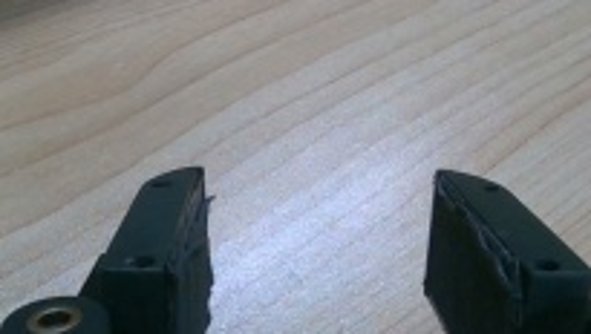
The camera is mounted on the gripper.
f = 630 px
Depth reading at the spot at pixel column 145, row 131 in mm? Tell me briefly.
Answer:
Roughly 154 mm.
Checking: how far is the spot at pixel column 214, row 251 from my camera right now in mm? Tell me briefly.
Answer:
139 mm.
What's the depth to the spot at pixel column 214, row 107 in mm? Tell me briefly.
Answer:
That's 162 mm.
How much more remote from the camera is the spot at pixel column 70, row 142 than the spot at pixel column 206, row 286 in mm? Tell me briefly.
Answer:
44 mm farther.
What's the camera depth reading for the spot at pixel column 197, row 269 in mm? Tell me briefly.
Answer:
Roughly 95 mm from the viewpoint.
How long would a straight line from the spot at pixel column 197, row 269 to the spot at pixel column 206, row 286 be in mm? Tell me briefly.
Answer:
roughly 9 mm
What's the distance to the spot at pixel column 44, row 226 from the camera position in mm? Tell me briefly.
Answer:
Its depth is about 134 mm.
